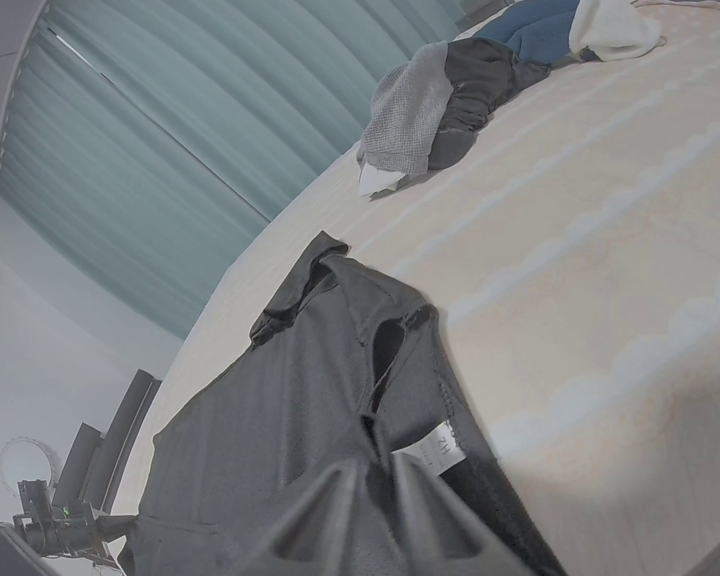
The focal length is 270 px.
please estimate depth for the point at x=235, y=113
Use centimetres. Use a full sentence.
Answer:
The point at x=235, y=113 sits 131.6 centimetres from the camera.
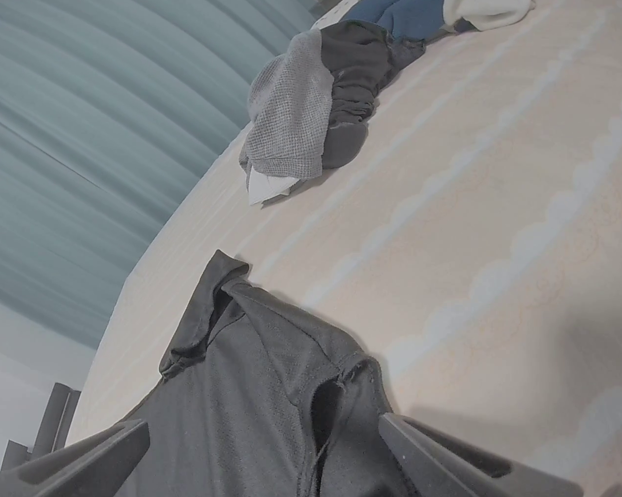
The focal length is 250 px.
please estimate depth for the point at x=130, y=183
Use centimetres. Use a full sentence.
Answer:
The point at x=130, y=183 sits 131.2 centimetres from the camera.
